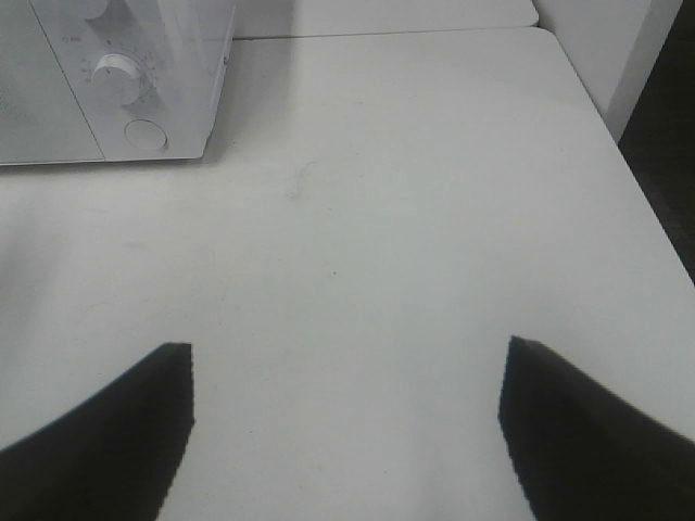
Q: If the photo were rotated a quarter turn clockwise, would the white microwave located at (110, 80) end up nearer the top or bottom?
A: top
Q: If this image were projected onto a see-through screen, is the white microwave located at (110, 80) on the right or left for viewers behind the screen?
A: right
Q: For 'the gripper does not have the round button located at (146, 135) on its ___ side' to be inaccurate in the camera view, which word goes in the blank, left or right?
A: left
